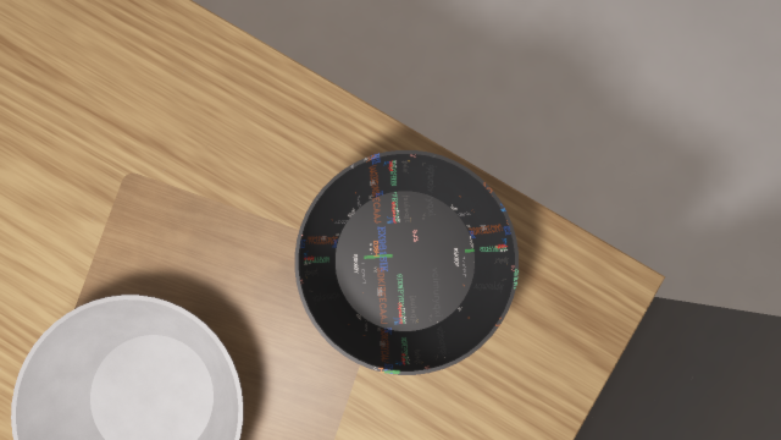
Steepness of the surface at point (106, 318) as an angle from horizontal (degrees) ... 56
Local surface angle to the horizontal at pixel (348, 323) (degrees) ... 68
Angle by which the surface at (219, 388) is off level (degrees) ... 50
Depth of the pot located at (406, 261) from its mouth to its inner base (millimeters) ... 85
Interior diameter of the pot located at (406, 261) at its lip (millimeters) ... 211
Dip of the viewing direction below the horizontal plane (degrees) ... 87
